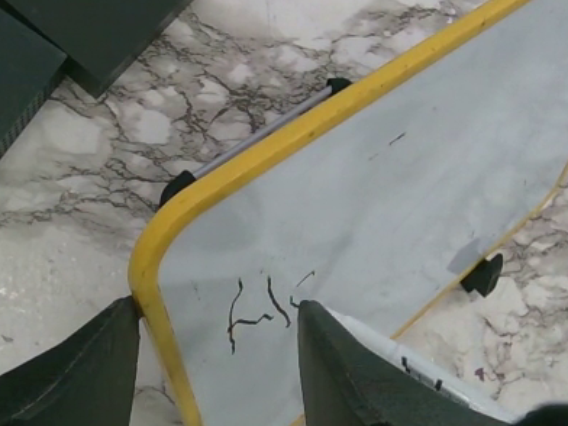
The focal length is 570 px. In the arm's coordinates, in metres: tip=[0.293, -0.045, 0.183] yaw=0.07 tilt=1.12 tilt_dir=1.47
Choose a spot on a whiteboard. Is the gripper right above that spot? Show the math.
Whiteboard: at (370, 220)
Spot straight below the gripper: (204, 317)
Gap right in the picture ≈ 0.067 m
Gap up in the picture ≈ 0.038 m
Picture right, in the arm's axes = (cos(yaw), sin(yaw)) = (cos(0.07), sin(0.07)) = (0.998, 0.070)
Picture up, in the arm's axes = (-sin(yaw), cos(yaw)) = (-0.070, 0.998)
Move = gap right · picture right + gap up · picture up = 0.067 · (0.998, 0.070) + 0.038 · (-0.070, 0.998) = (0.064, 0.043) m
Target = tip + move = (0.293, -0.045) + (0.064, 0.043) = (0.357, -0.002) m
Length of the move = √(0.064² + 0.043²) = 0.077 m
Lined up (within 0.02 m)? 0.077 ≥ 0.02, so no
